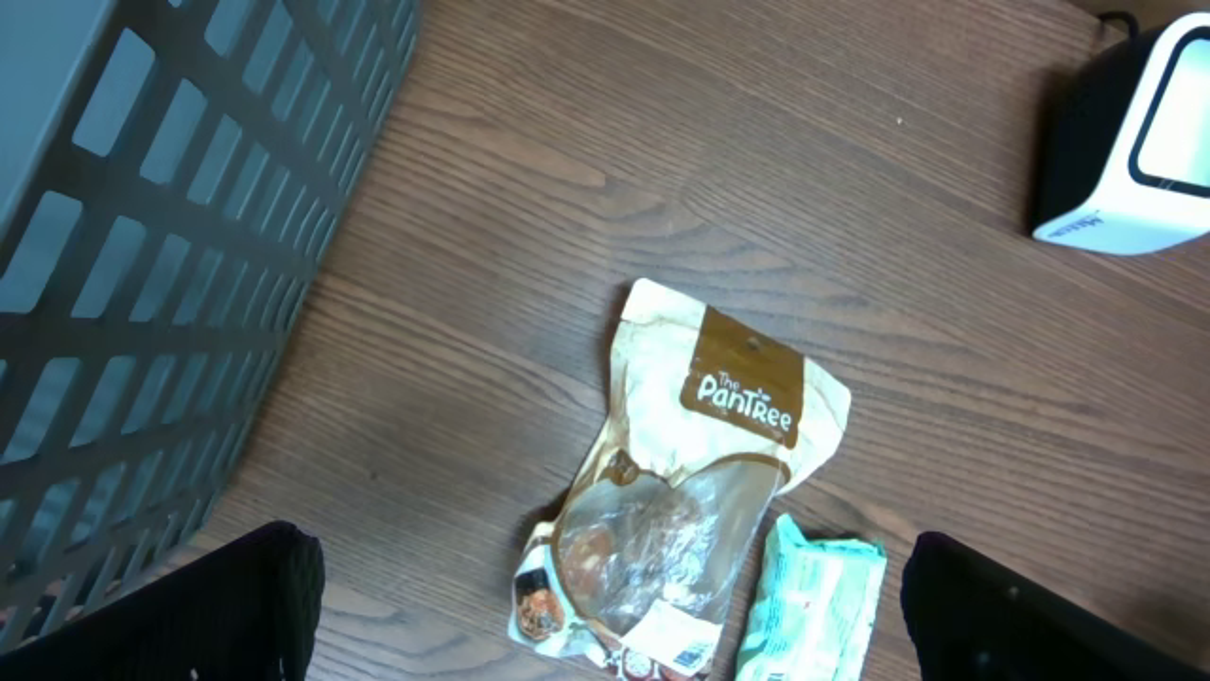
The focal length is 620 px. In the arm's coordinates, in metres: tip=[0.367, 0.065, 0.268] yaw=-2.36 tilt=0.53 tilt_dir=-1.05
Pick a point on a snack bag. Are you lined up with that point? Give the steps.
Snack bag: pixel (728, 409)
Where the gripper would land: (537, 422)
Offset right in the image ~ 0.100 m
Offset up in the image ~ 0.010 m
Image right, in the arm's axes = (cos(yaw), sin(yaw)) = (cos(-2.36), sin(-2.36)) = (-0.710, -0.704)
Image up, in the arm's axes = (-sin(yaw), cos(yaw)) = (0.704, -0.710)
Move = offset right * image right + offset up * image up = 0.100 * (-0.710, -0.704) + 0.010 * (0.704, -0.710) = (-0.064, -0.077) m
Target = tip + move = (0.367, 0.065) + (-0.064, -0.077) = (0.303, -0.012) m
Distance to move = sqrt((-0.064)**2 + (-0.077)**2) = 0.100 m
Lined up (within 0.02 m)? 0.100 >= 0.02, so no
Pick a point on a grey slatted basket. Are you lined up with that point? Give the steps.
Grey slatted basket: pixel (195, 110)
Where the gripper would land: (537, 422)
Offset right in the image ~ -0.101 m
Offset up in the image ~ 0.099 m
Image right, in the arm's axes = (cos(yaw), sin(yaw)) = (cos(-2.36), sin(-2.36)) = (-0.710, -0.704)
Image up, in the arm's axes = (-sin(yaw), cos(yaw)) = (0.704, -0.710)
Move = offset right * image right + offset up * image up = -0.101 * (-0.710, -0.704) + 0.099 * (0.704, -0.710) = (0.141, 0.001) m
Target = tip + move = (0.367, 0.065) + (0.141, 0.001) = (0.508, 0.066) m
Distance to move = sqrt(0.141**2 + 0.001**2) = 0.141 m
Lined up (within 0.02 m)? 0.141 >= 0.02, so no
